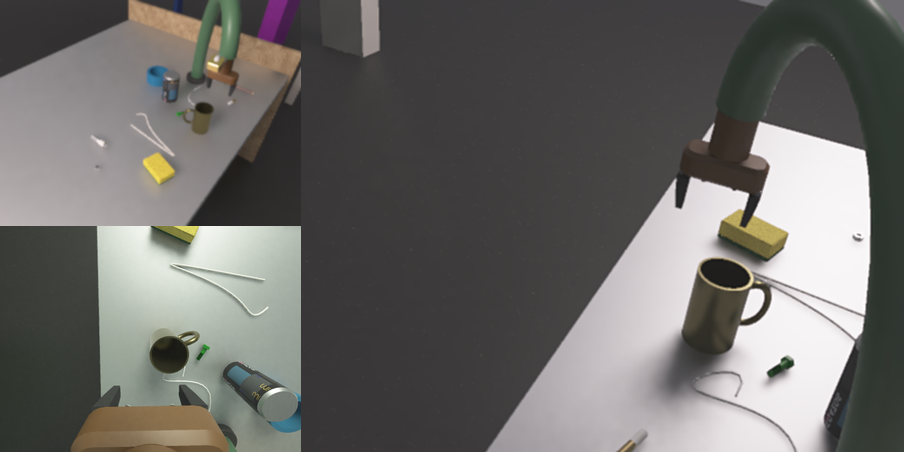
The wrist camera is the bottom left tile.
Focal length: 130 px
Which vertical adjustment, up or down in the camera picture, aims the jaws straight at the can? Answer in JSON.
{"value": "down"}
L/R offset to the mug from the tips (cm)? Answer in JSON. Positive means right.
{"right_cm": 5.2}
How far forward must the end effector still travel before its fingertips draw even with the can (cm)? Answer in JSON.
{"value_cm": 6.4}
